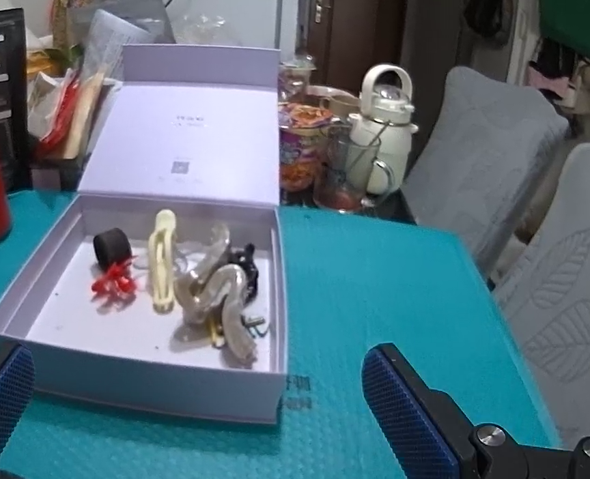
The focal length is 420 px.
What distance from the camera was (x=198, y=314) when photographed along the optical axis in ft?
1.11

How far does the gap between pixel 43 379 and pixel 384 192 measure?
19.17 inches

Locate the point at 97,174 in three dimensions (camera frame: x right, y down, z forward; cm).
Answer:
(-21.8, -7.3, 42.9)

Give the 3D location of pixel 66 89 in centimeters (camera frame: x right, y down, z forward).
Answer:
(-30.9, -21.2, 49.3)

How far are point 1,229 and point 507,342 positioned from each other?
0.57 m

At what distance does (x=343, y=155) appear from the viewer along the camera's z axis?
1.761 ft

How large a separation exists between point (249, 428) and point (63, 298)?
8.44 inches

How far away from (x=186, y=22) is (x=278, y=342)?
705mm

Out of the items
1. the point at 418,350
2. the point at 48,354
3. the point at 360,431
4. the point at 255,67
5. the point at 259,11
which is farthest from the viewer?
the point at 259,11

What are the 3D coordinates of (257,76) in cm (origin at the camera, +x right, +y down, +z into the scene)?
(-4.5, -22.7, 55.6)

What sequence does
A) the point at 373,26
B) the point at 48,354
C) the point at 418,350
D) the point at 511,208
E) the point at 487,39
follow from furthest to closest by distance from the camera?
1. the point at 373,26
2. the point at 487,39
3. the point at 511,208
4. the point at 418,350
5. the point at 48,354

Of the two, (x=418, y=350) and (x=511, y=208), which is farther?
(x=511, y=208)

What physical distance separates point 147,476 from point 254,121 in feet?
1.37

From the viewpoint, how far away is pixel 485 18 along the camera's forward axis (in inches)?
71.77

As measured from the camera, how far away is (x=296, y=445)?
27.6 centimetres

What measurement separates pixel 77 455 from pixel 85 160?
1.325ft

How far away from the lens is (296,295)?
41.7cm

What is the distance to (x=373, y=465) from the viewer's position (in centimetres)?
27.0

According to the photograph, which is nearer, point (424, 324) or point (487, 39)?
point (424, 324)

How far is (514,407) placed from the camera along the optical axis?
320 mm

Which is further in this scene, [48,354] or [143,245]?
[143,245]

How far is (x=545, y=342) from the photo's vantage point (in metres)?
0.45

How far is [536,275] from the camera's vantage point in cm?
50.1
